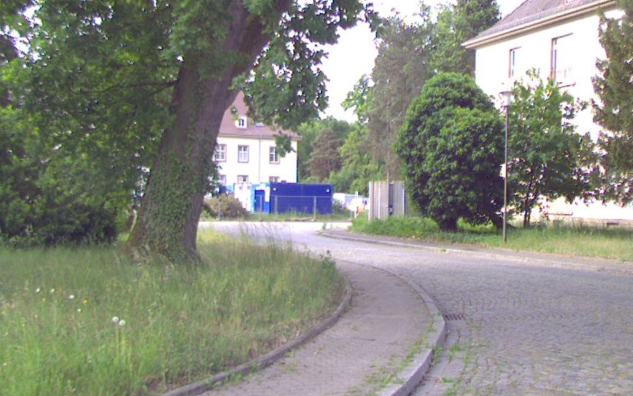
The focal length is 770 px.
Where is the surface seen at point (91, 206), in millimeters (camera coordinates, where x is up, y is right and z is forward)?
(-231, -5775, 19637)

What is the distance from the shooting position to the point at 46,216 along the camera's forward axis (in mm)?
18981

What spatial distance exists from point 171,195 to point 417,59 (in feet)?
222

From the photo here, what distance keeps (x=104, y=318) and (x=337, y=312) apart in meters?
3.31

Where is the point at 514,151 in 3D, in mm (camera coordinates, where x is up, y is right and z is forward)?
(1705, 7593, 29714)

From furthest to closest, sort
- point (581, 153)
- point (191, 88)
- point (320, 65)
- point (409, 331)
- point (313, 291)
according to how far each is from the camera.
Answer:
point (581, 153), point (191, 88), point (313, 291), point (409, 331), point (320, 65)

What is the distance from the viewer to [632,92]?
25.2m

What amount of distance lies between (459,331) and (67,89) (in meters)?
9.32

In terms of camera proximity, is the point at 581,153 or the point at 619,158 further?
the point at 581,153

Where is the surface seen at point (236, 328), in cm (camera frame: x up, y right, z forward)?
(-126, -80, 770)

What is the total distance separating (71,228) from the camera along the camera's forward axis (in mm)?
18952

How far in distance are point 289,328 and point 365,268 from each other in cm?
916

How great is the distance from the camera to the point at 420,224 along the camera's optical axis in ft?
109

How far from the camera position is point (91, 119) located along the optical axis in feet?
52.0

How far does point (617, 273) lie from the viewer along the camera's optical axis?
17455mm

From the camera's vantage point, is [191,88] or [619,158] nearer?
[191,88]

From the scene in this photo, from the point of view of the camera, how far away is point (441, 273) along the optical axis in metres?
17.0

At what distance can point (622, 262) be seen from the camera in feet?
69.1

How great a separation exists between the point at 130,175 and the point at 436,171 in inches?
724

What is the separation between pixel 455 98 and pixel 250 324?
25.8 meters

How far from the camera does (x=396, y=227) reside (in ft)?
114

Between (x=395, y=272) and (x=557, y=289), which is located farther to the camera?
(x=395, y=272)

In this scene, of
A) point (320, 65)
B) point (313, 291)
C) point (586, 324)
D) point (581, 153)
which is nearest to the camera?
point (320, 65)
